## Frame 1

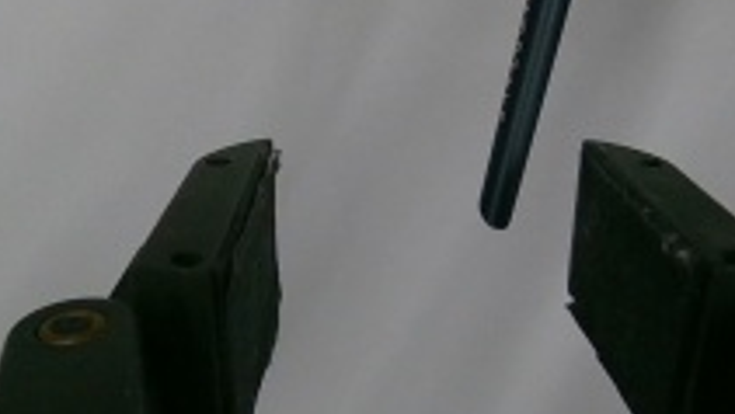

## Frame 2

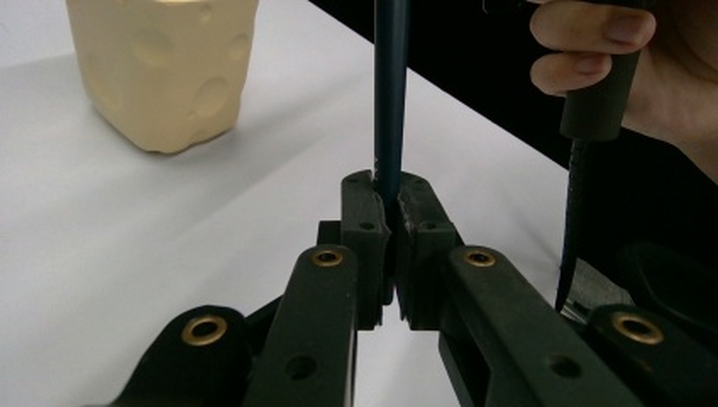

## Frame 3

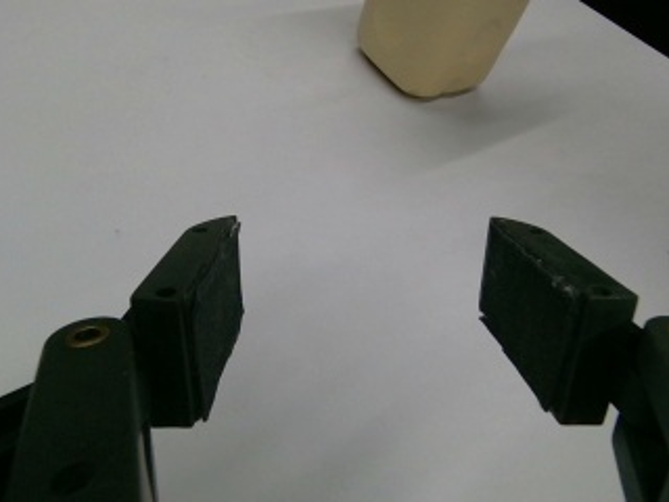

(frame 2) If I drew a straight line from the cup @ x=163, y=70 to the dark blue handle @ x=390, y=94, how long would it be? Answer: 0.163 m or so.
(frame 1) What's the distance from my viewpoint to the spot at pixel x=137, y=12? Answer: Roughly 0.197 m.
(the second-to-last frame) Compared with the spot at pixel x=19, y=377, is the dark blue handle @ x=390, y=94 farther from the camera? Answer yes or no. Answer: no
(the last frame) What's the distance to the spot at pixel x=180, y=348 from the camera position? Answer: Maybe 0.074 m.
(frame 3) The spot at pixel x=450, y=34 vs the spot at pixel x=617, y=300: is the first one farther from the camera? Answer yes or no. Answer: yes
